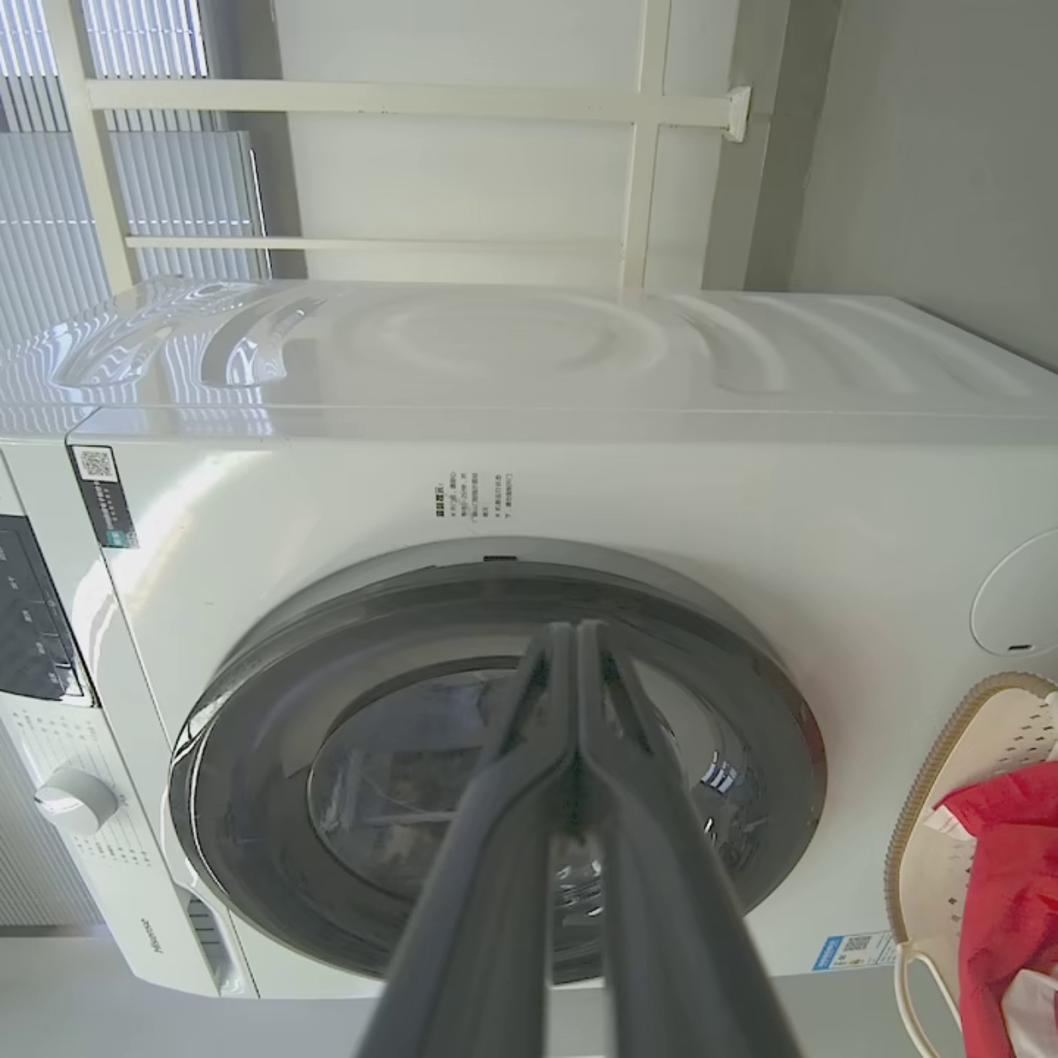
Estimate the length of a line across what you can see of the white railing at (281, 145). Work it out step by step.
Actual size ≈ 70.9 cm
Edges: (75, 145), (656, 145)
Size in the image = 656 - 75 = 581 px
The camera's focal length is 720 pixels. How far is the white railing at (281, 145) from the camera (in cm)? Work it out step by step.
Depth = focal length * actual size / size in the image = 720 * 70.9 / 581 = 87.9 cm
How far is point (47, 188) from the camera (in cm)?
98.5
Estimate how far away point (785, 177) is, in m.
0.87
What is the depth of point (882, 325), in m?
0.58
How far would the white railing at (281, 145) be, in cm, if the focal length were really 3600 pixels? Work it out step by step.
Depth = focal length * actual size / size in the image = 3600 * 70.9 / 581 = 439.3 cm
